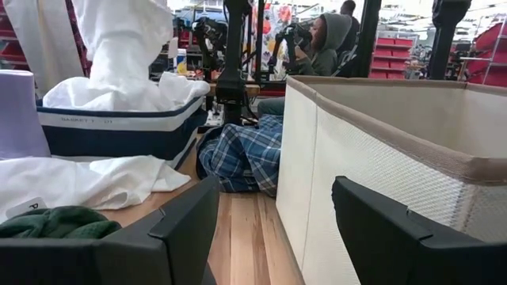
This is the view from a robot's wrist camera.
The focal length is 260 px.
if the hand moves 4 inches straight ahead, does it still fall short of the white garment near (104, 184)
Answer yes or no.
Yes.

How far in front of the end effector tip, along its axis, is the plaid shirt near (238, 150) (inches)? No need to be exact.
Approx. 12 inches.

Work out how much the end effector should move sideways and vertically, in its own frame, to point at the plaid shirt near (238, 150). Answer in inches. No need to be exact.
Left: 2 inches, down: 4 inches.

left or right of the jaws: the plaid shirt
Left.

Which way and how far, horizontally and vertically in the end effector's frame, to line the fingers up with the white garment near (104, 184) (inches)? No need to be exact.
Left: 10 inches, down: 5 inches.

